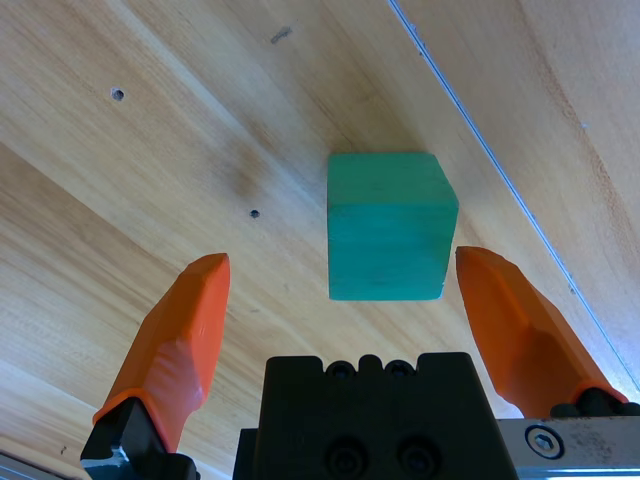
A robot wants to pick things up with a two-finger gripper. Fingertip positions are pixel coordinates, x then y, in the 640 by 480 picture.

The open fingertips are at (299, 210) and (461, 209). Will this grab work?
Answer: Yes

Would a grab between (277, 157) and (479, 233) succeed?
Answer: Yes

